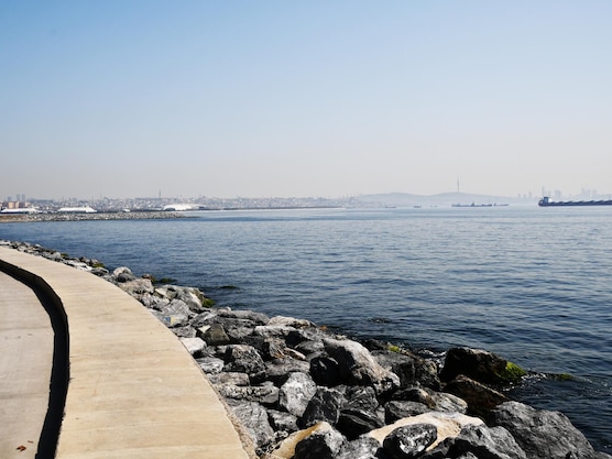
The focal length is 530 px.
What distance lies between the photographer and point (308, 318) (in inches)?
616

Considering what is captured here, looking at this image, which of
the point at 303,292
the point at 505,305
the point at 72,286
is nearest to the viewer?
the point at 72,286

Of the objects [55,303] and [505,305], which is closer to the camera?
[55,303]

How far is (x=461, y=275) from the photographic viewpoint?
23823 mm

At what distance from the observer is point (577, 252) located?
110 feet

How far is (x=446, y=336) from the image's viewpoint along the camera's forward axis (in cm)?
1317

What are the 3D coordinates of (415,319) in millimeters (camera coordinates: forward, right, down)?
(15134, 3116, 2572)

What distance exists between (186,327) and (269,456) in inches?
225

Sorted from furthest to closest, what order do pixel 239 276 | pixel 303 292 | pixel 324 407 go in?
1. pixel 239 276
2. pixel 303 292
3. pixel 324 407

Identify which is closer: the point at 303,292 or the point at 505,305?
the point at 505,305

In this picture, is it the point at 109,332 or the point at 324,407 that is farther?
the point at 109,332

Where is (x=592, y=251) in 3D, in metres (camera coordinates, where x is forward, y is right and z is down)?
(34.42, 18.48, 1.42)

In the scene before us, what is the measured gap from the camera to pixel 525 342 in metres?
12.5

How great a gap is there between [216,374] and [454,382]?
13.2 ft

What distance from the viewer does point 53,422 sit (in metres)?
4.65

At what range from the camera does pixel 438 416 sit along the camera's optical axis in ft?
18.6

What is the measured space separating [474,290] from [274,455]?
16.7 metres

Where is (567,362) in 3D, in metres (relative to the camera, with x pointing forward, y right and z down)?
(10.97, 5.37, 2.74)

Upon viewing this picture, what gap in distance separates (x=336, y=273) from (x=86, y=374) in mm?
20255

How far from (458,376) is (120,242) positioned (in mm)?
47379

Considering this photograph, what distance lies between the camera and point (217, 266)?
29.1 metres

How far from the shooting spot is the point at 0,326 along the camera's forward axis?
811 centimetres

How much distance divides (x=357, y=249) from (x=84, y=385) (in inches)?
1352
